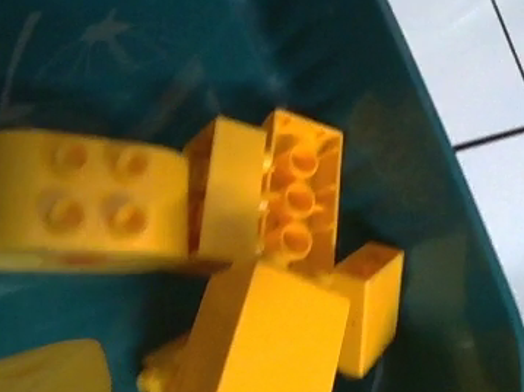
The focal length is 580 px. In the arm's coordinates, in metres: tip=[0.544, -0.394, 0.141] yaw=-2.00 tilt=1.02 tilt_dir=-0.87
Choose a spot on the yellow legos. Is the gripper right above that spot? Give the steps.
Yellow legos: at (267, 318)
Spot straight below the gripper: (200, 385)
Offset right in the image ≈ 0.014 m
Offset up in the image ≈ 0.016 m
Image right, in the arm's axes = (cos(yaw), sin(yaw)) = (cos(-2.00), sin(-2.00)) = (-0.416, -0.909)
Image up, in the arm's axes = (-sin(yaw), cos(yaw)) = (0.909, -0.416)
Move = offset right × image right + offset up × image up = 0.014 × (-0.416, -0.909) + 0.016 × (0.909, -0.416) = (0.009, -0.019) m
Goal = tip + move = (0.544, -0.394) + (0.009, -0.019) = (0.553, -0.413) m
Distance to move = √(0.009² + (-0.019)²) = 0.021 m
Lined up (within 0.02 m)? 0.021 ≥ 0.02, so no
